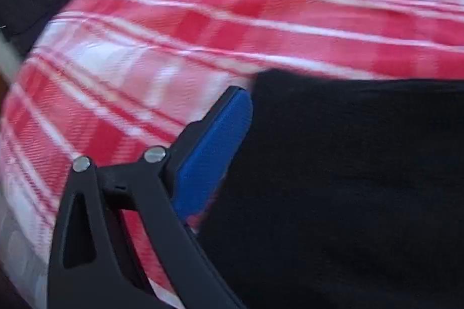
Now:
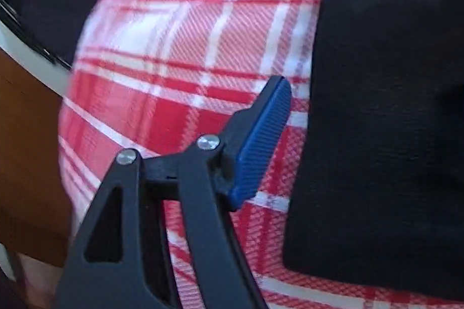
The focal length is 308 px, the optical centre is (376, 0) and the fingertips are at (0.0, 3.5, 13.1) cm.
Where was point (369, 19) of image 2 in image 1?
[291, 105]
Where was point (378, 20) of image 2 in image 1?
[298, 108]
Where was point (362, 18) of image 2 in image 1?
[285, 101]
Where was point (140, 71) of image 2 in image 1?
[90, 89]
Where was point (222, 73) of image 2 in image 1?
[160, 114]
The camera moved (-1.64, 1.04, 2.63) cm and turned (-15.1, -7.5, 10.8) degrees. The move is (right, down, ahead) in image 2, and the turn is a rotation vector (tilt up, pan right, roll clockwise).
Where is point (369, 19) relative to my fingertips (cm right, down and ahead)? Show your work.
Match in image 1: (291, 105)
Lens distortion: too large to triangulate
Depth by eye ≈ 13.7 cm
Right of the camera = (x - centre x) * depth / focal length = (369 - 376) * 13.7 / 308 = -0.3 cm
Down from the camera = (y - centre y) * depth / focal length = (19 - 0) * 13.7 / 308 = 0.8 cm
Offset = (right, down, depth) - fingertips = (-0.3, 0.8, 13.7) - (0.0, 3.5, 13.1) = (-0.3, -2.7, 0.6) cm
Between the fingers? no
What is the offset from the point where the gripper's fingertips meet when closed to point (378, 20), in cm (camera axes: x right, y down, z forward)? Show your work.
Match in image 1: (298, 108)
Lens distortion: too large to triangulate
Depth by eye ≈ 13.6 cm
Right of the camera = (x - centre x) * depth / focal length = (378 - 376) * 13.6 / 308 = 0.1 cm
Down from the camera = (y - centre y) * depth / focal length = (20 - 0) * 13.6 / 308 = 0.9 cm
Offset = (right, down, depth) - fingertips = (0.1, 0.9, 13.6) - (0.0, 3.5, 13.1) = (0.1, -2.6, 0.5) cm
Between the fingers? no
